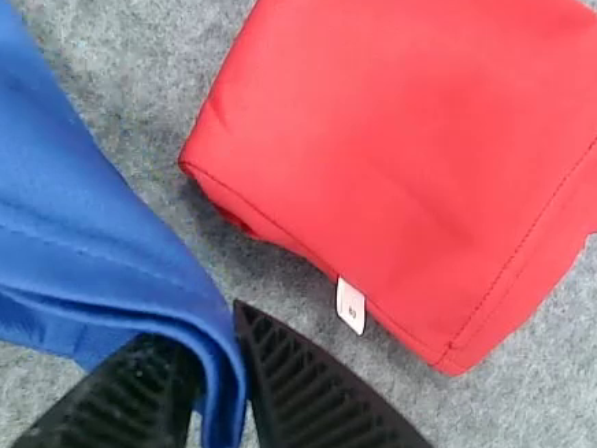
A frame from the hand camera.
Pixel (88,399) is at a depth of 0.099 meters.
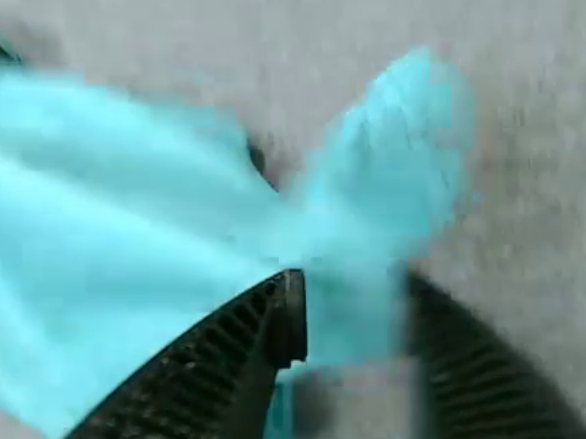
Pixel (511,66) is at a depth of 0.352 meters.
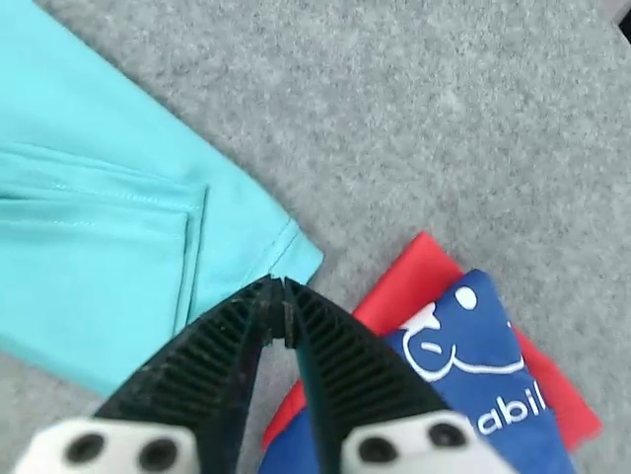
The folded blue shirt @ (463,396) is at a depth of 0.229 meters.
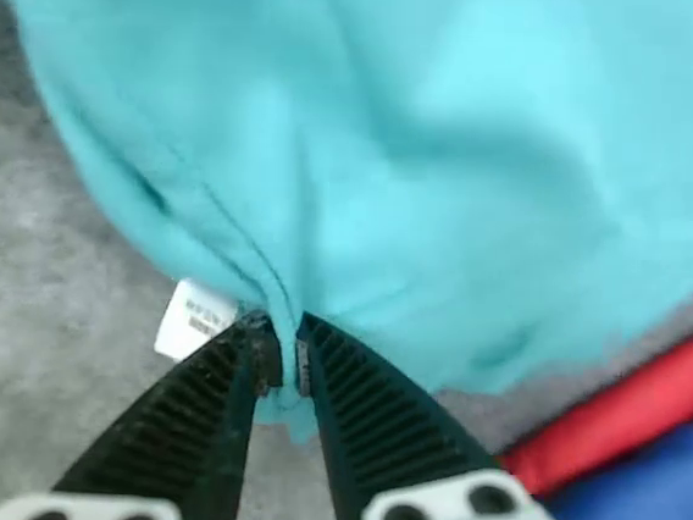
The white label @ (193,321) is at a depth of 0.136 meters.
